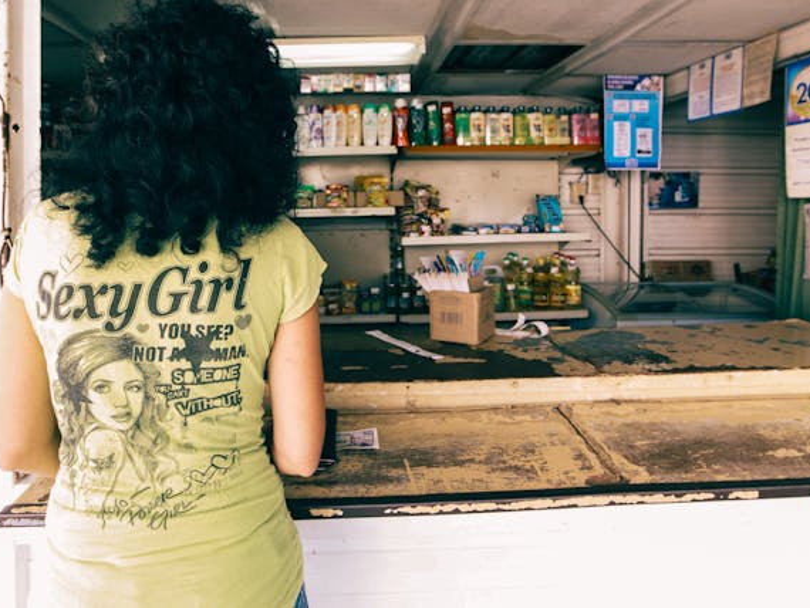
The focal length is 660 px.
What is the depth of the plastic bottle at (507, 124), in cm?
476.2
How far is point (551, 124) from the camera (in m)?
4.891
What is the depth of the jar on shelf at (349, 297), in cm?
483.2
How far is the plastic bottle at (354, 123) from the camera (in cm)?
442.6
